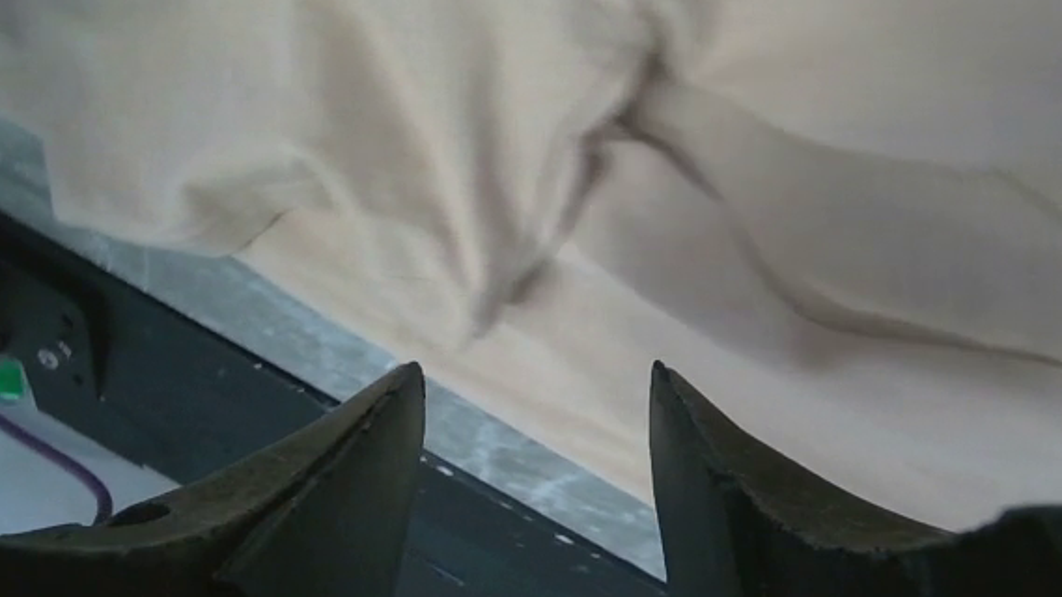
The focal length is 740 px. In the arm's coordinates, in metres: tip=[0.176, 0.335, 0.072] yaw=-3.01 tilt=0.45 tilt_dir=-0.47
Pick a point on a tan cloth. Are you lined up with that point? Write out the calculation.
Tan cloth: at (351, 66)
Going straight down, the gripper lands at: (612, 259)
Gap right in the picture ≈ -0.067 m
Gap up in the picture ≈ 0.042 m
Picture right, in the arm's axes = (cos(yaw), sin(yaw)) = (cos(-3.01), sin(-3.01)) = (-0.991, -0.131)
Picture up, in the arm's axes = (-sin(yaw), cos(yaw)) = (0.131, -0.991)
Move = gap right * picture right + gap up * picture up = -0.067 * (-0.991, -0.131) + 0.042 * (0.131, -0.991) = (0.072, -0.033) m
Goal = tip + move = (0.176, 0.335) + (0.072, -0.033) = (0.248, 0.302) m
Length of the move = sqrt(0.072^2 + (-0.033)^2) = 0.079 m
Lined up (within 0.02 m)? 0.079 >= 0.02, so no
